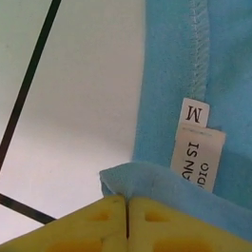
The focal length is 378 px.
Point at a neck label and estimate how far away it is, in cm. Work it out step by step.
Position in the image: (197, 152)
Endpoints: (175, 139), (221, 149)
Apparent span = sqrt((221 - 175)^2 + (149 - 139)^2) = 47 px
Physical span ≈ 1.7 cm
Distance from the camera = focal length * physical span / apparent span = 378 * 1.7 / 47 = 13.7 cm
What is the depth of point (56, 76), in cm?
15.2
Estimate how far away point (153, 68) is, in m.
0.144
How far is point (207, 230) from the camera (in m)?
0.074
